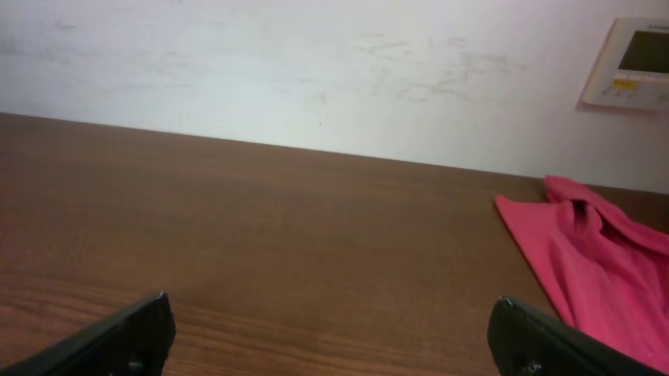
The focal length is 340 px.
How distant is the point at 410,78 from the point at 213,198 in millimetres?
362

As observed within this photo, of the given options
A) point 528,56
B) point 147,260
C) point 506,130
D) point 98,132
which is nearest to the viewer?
point 147,260

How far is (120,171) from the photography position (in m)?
0.506

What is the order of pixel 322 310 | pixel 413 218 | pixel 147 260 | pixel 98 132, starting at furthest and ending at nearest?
pixel 98 132 → pixel 413 218 → pixel 147 260 → pixel 322 310

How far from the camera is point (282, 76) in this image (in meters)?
0.580

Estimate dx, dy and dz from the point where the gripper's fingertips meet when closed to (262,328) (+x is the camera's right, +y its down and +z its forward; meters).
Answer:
(-0.058, 0.087, 0.194)

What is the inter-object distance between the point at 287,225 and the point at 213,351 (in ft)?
0.594

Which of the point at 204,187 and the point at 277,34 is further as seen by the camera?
the point at 277,34

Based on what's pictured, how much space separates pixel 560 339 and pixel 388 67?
1.768ft

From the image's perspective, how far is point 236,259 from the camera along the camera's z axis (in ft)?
1.185

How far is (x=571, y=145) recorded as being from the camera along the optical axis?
57.4 cm

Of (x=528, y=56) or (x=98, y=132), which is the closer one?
(x=528, y=56)

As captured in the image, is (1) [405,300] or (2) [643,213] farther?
(2) [643,213]

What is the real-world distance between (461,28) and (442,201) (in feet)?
0.867

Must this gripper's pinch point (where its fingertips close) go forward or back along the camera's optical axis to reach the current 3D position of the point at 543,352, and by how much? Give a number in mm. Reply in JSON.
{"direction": "back", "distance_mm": 23}

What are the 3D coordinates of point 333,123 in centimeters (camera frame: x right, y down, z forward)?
(0.4, -11.3, 60.8)

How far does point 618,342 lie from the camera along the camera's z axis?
0.304 metres

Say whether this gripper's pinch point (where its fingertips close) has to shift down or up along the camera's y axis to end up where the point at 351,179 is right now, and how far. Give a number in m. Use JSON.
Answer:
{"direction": "up", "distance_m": 0.047}

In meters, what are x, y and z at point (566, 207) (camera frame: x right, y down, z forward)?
(0.342, 0.030, 0.490)

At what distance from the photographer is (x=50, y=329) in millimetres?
273

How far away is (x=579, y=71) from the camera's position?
1.698ft

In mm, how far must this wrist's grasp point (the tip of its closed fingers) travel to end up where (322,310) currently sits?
231

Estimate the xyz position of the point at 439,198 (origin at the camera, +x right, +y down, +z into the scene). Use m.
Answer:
(0.163, 0.018, 0.510)

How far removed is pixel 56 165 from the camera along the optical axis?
506 mm

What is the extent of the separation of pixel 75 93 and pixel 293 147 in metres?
0.424

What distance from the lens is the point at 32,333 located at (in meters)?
0.268

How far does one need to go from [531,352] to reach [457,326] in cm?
25.8
